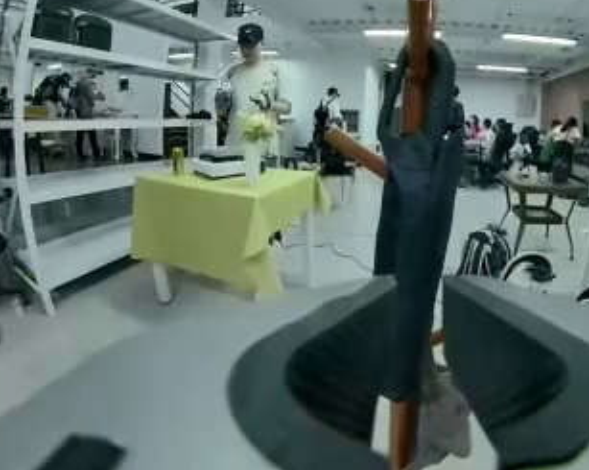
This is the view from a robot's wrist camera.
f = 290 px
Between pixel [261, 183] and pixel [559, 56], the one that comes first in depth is pixel [261, 183].
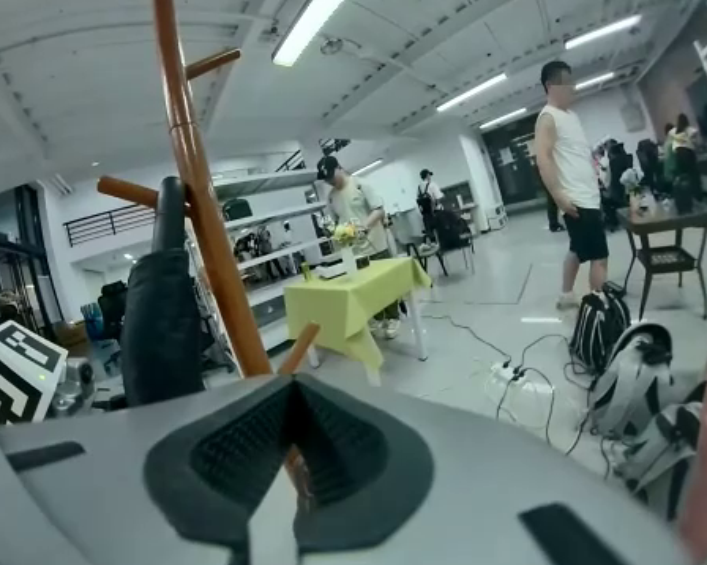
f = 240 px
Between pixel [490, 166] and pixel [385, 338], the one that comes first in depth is pixel [385, 338].
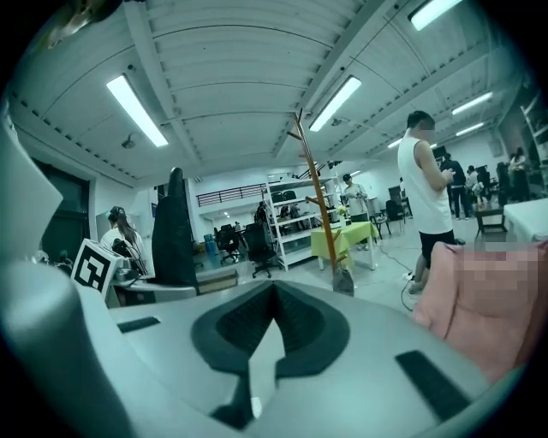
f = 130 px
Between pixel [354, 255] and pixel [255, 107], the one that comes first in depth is pixel [255, 107].
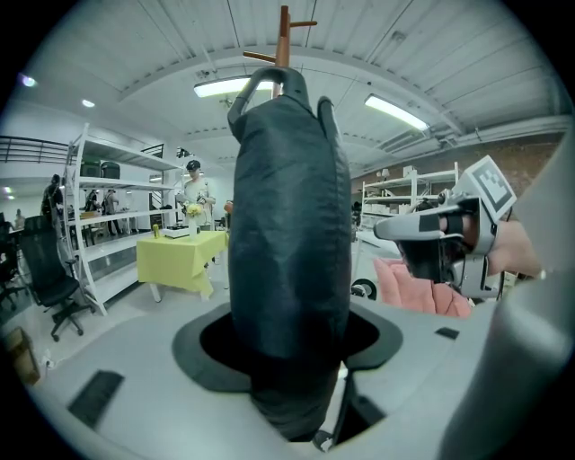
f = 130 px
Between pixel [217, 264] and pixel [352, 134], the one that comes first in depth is pixel [217, 264].
